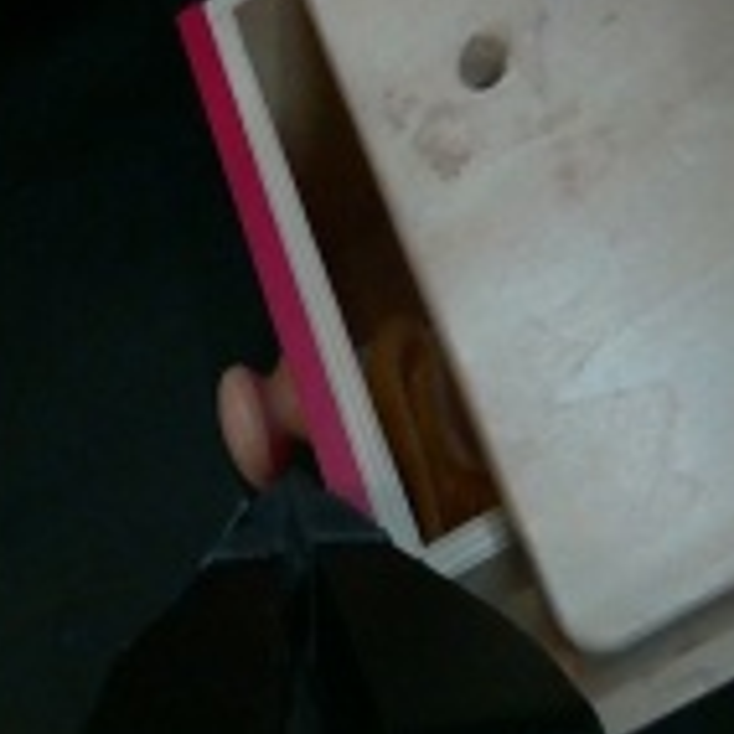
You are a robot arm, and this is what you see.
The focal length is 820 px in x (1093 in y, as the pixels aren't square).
**Question:** Figure out the depth difference between the surface at (193,478) and the closer surface at (426,245)
(Unit: mm) No need to be exact. Use a full sentence.
**Answer:** The depth gap between the surface at (426,245) and the farther surface at (193,478) is 118 mm.

**Question:** From this vantage point, how far off is the pale cream box at (622,131) in mm? No need to be exact. Use a full sentence.
**Answer:** The pale cream box at (622,131) appears at a camera distance of 142 mm.

**Question:** What is the depth value of the surface at (18,478) in mm? No need to be exact. Use a full sentence.
**Answer:** The distance between the lens and the surface at (18,478) is 272 mm.

**Question:** Which one is closer up, the surface at (69,653) or the surface at (715,333)? Use a full sentence.
**Answer:** Looking at the surface at (69,653) and the surface at (715,333), the camera sits closer to the surface at (715,333).

**Question:** Measure the straight-line distance from the pale cream box at (622,131) to the surface at (555,240). (Unit: mm) No need to be exact. Use a full sentence.
**Answer:** The segment joining the pale cream box at (622,131) and the surface at (555,240) has a length of 18 mm.

